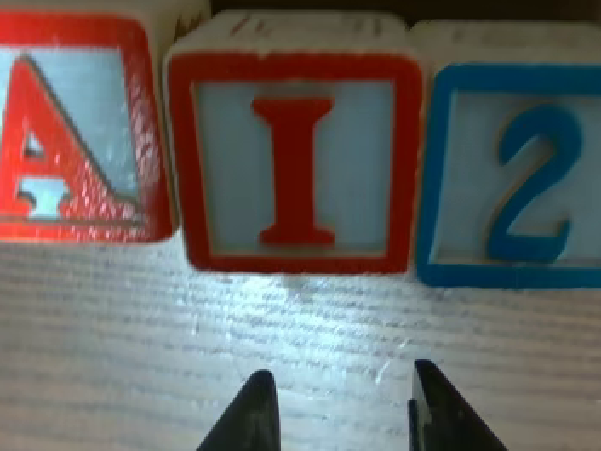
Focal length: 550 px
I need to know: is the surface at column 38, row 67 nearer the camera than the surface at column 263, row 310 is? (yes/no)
Yes
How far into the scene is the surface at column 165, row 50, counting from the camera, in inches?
2.5
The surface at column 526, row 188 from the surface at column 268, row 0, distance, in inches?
1.9
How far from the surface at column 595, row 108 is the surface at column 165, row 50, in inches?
1.9
